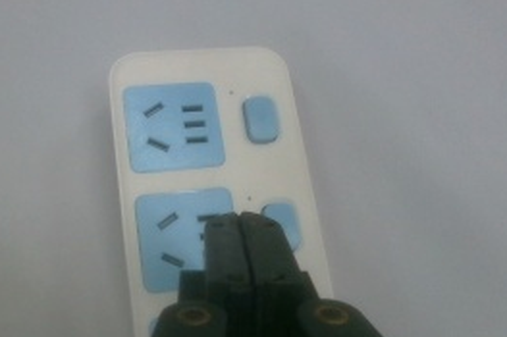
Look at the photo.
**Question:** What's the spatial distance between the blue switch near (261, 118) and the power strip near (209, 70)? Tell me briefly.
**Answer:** The distance is about 29 millimeters.

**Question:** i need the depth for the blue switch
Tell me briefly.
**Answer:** Somewhere near 160 millimeters.

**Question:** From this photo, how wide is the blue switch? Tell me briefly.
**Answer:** Around 13 millimeters across.

